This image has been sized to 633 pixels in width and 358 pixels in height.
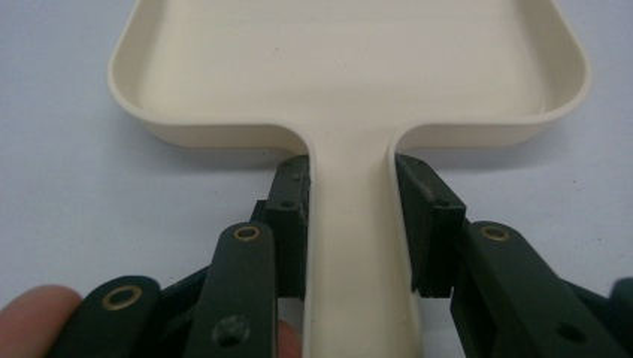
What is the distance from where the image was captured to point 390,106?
4.63 inches

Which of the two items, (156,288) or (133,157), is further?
(133,157)

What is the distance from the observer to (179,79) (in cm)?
12.9

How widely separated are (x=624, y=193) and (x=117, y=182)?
160 millimetres

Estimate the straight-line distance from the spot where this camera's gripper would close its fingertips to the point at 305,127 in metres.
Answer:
0.024

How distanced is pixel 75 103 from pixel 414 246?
0.136 metres

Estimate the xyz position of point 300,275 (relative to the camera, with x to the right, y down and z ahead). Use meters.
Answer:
(-0.004, 0.022, 0.075)

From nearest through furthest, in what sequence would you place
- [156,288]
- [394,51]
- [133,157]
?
[156,288] → [133,157] → [394,51]

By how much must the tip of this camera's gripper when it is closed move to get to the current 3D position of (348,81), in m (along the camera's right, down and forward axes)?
(0.003, -0.041, 0.016)

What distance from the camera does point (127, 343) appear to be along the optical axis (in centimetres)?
4.6

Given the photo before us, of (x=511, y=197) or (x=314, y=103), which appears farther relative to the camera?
(x=314, y=103)

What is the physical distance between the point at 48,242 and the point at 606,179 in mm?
174

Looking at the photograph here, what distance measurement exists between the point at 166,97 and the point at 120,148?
0.083ft

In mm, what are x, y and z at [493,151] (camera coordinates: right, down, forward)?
(58, -9, 106)

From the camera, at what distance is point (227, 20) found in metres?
0.150

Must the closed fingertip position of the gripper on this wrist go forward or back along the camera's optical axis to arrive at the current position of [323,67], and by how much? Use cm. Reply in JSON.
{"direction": "forward", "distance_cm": 2.2}

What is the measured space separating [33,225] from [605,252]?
0.170m

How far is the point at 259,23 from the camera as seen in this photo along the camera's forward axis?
0.491ft

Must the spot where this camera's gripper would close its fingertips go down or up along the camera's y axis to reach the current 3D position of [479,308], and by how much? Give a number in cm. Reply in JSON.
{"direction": "down", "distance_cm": 2.3}

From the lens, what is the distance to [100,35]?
0.155m

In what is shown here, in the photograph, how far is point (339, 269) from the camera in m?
0.090

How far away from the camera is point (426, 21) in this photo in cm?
14.7

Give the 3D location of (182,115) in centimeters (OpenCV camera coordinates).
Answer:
(-4.9, -2.3, 11.8)

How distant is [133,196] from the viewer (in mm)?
103

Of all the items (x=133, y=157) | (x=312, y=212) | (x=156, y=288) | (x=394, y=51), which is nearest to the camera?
(x=156, y=288)

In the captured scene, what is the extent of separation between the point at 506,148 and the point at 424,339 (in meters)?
0.067
